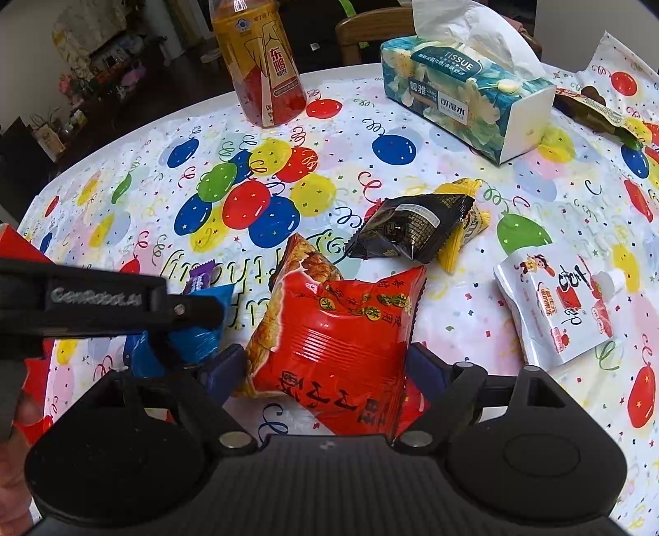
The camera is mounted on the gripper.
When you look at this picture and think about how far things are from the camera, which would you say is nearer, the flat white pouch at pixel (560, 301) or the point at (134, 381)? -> The point at (134, 381)
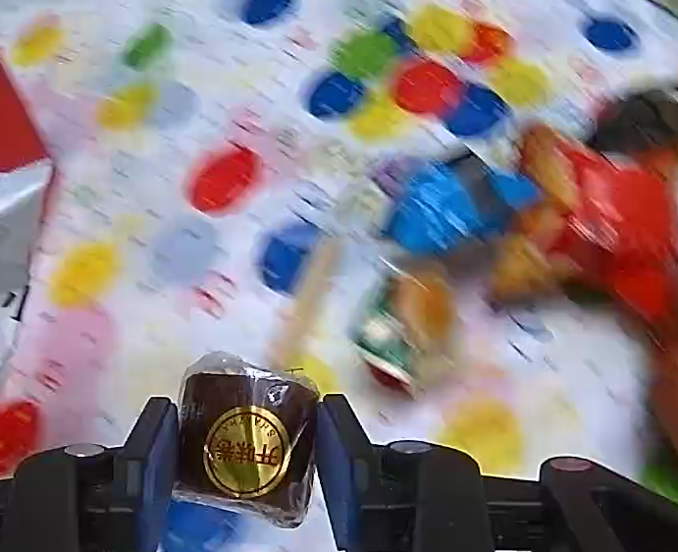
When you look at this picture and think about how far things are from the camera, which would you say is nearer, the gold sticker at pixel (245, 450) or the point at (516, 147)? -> The gold sticker at pixel (245, 450)
